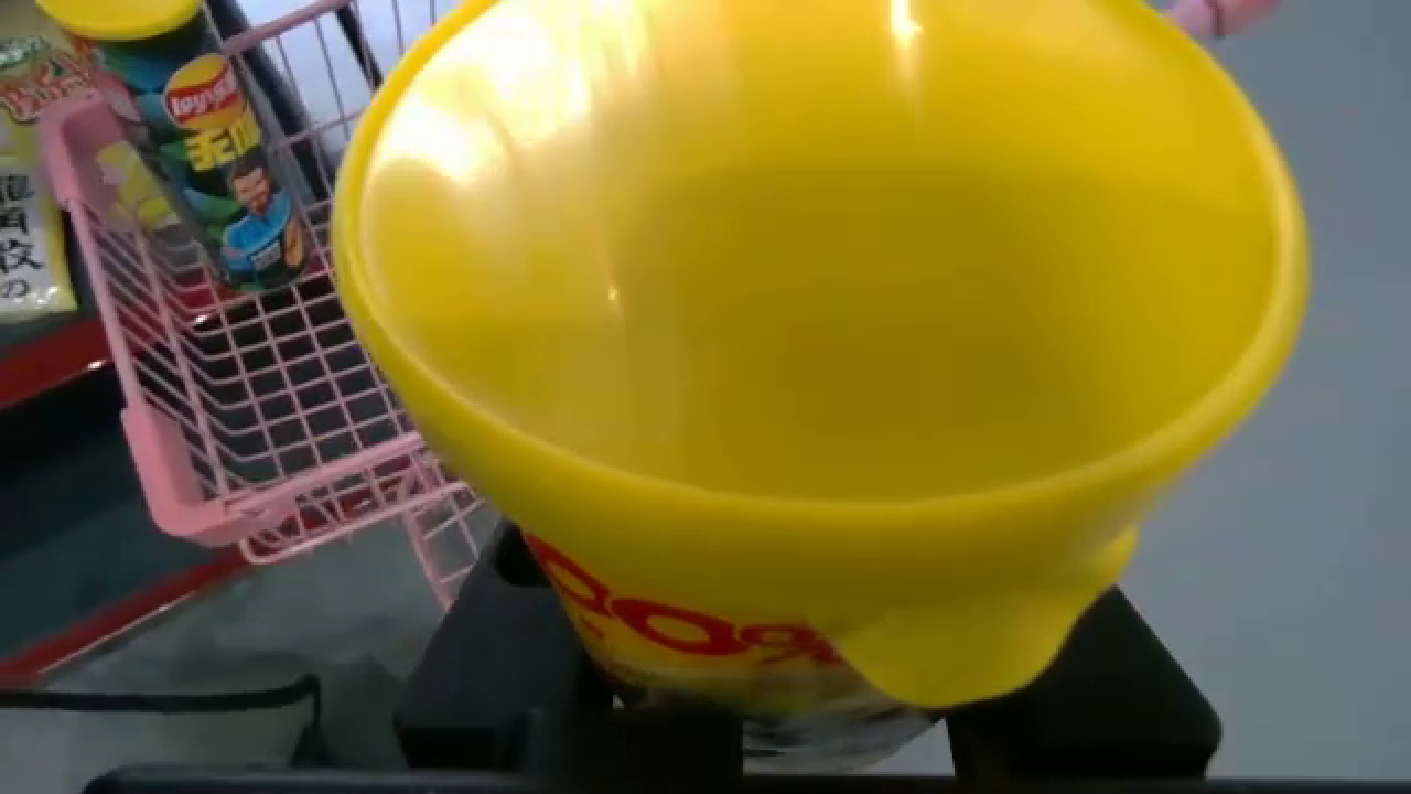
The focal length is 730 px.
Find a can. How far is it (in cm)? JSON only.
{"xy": [168, 84], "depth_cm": 36.8}
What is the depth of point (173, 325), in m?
0.458
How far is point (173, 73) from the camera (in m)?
0.365
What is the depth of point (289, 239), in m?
0.494
